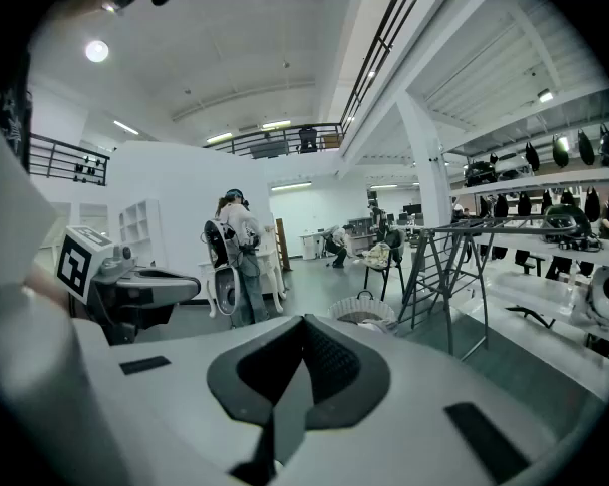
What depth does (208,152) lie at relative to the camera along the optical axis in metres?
2.02

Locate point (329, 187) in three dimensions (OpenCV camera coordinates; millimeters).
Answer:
(827, -1830, 4813)

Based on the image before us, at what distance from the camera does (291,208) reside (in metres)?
4.83

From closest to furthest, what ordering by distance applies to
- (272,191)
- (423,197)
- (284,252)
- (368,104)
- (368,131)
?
(423,197) < (368,104) < (368,131) < (284,252) < (272,191)

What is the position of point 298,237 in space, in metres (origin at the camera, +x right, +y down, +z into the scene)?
(-0.196, -0.163, 4.906)

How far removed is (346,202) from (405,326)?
14.203 feet

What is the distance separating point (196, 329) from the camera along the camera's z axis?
4.976 feet

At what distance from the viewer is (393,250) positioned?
1578mm

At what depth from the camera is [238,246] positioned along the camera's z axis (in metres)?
1.43

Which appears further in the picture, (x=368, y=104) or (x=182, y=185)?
(x=182, y=185)

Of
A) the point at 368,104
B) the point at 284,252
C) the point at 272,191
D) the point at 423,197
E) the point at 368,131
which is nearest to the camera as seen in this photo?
the point at 423,197

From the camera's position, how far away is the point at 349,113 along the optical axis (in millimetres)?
2808

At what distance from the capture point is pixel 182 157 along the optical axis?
2033 millimetres

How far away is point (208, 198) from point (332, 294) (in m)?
2.41

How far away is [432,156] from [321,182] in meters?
3.93

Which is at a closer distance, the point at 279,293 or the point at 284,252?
the point at 279,293

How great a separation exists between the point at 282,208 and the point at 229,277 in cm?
373.3

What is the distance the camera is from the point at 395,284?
2.01 m

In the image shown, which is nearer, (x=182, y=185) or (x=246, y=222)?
(x=246, y=222)

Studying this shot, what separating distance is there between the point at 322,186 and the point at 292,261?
260.4 cm

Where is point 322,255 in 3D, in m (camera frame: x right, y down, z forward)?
(0.552, 0.370, 4.615)

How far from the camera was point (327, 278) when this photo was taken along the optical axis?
2830 mm

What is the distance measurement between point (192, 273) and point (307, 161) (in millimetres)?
3610
